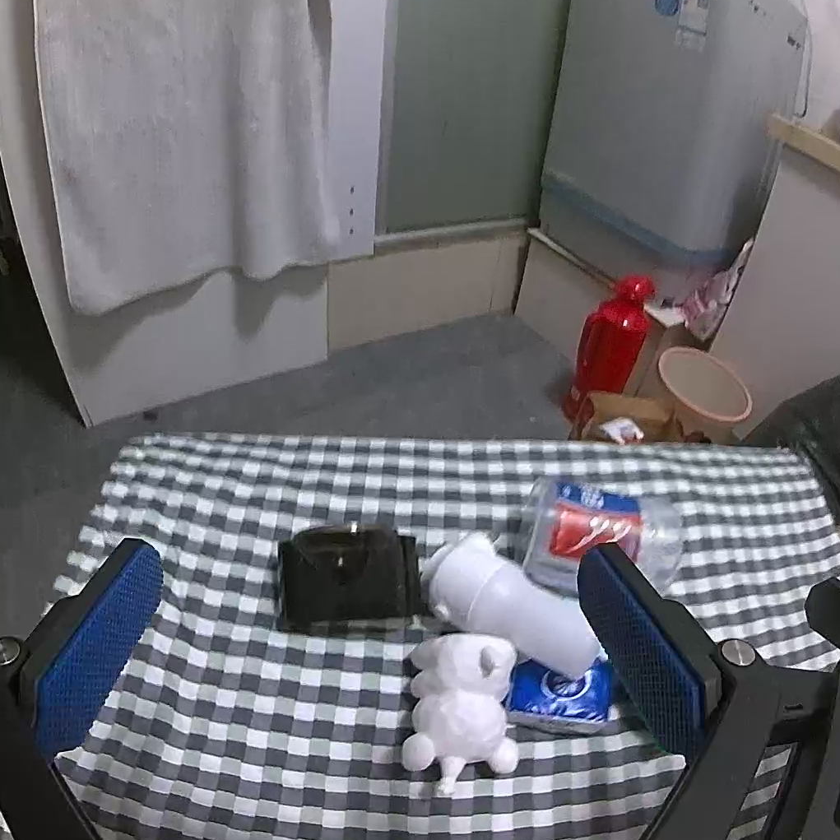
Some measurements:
Listing the black wallet and the blue tissue pack by position from left to right, someone accidentally reversed the order. Which ended up first, the blue tissue pack or the black wallet?
the blue tissue pack
If the blue tissue pack were stacked directly on top of the black wallet, which way would the blue tissue pack have to shift sideways in the image: left or right?
left
Reading the image line by line, starting at the top like a page of text, which of the white plush toy or the black wallet comes later?
the white plush toy
A curtain is lowered over the photo from its top edge. Which of the white plush toy or the black wallet gets covered first?
the black wallet
